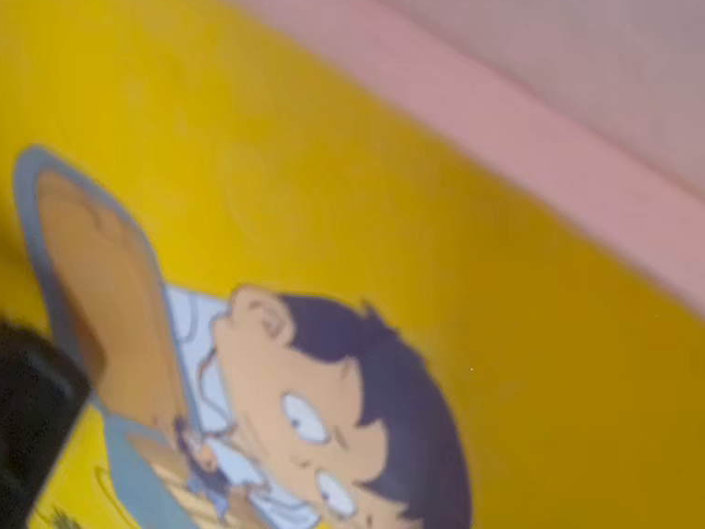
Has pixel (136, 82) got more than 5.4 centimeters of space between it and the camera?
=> yes
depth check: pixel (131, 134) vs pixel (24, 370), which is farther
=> pixel (24, 370)
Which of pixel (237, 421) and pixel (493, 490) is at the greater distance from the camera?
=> pixel (237, 421)
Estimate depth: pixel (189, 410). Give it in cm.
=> 11.3 centimeters
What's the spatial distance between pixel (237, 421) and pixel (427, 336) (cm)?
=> 4.4 centimeters
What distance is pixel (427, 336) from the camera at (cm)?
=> 7.1 centimeters
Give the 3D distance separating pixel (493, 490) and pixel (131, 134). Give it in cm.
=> 5.9 centimeters
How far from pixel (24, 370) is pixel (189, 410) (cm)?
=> 2.9 centimeters
